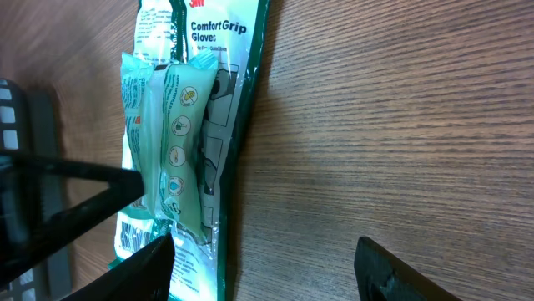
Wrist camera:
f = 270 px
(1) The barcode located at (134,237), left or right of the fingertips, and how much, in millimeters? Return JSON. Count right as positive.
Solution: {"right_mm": -117}
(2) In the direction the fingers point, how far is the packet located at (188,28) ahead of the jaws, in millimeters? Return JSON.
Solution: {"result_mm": 133}
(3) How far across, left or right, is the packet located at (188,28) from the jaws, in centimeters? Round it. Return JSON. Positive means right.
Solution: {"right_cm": -5}
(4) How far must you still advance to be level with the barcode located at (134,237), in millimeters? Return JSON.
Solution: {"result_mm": 114}
